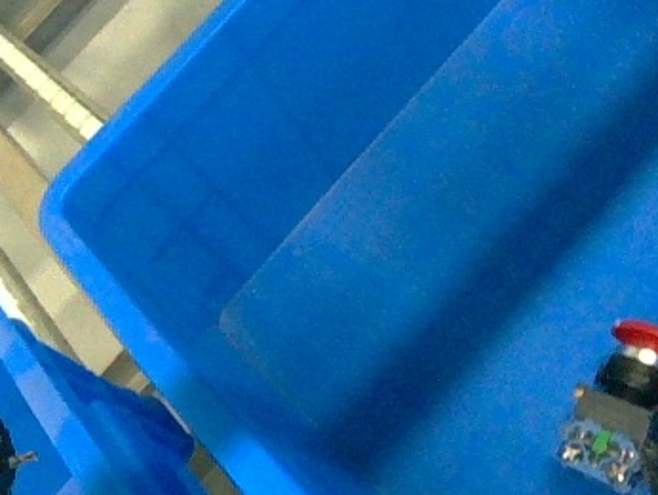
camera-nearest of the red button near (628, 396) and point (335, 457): red button near (628, 396)
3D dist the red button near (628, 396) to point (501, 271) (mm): 117
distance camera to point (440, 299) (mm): 457
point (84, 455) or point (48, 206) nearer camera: point (84, 455)
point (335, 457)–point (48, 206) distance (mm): 203
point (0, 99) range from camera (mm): 859
